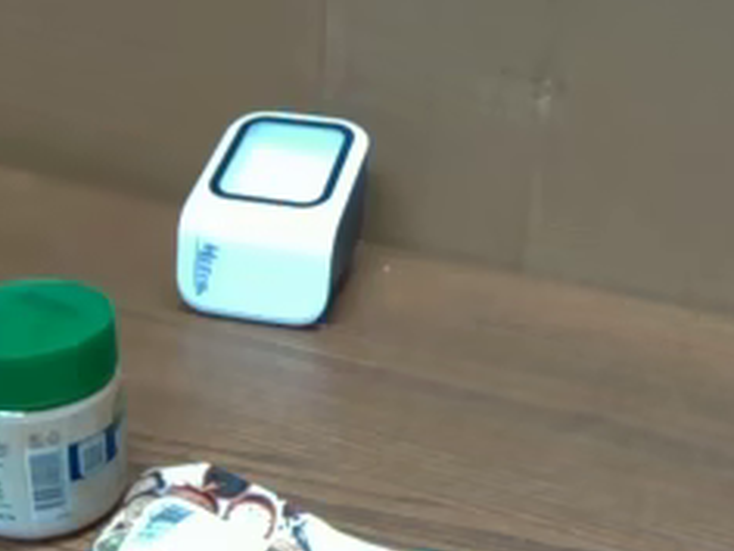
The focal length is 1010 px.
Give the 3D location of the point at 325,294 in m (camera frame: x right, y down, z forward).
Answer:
(-0.023, 0.010, 0.552)

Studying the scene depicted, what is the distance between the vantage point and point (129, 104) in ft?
2.438

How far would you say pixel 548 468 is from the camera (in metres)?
0.452

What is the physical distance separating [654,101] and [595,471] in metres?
0.238

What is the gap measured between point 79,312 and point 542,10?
0.340m

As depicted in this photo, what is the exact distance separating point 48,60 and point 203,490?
19.47 inches

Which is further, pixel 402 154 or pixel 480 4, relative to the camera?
pixel 402 154

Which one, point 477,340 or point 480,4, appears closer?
point 477,340

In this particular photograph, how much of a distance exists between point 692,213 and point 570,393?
15.4cm

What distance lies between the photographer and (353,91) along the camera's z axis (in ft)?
2.170

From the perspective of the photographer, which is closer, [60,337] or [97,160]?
[60,337]

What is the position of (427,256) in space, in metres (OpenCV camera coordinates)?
(0.040, -0.012, 0.672)

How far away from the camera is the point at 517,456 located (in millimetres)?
461

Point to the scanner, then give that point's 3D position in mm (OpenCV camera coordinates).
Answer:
(275,219), at (-50, -31, 553)

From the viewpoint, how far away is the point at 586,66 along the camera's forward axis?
0.592 meters

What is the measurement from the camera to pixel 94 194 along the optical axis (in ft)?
2.470

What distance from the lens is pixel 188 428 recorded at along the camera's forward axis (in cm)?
46.9

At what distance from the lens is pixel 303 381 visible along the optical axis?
0.513m
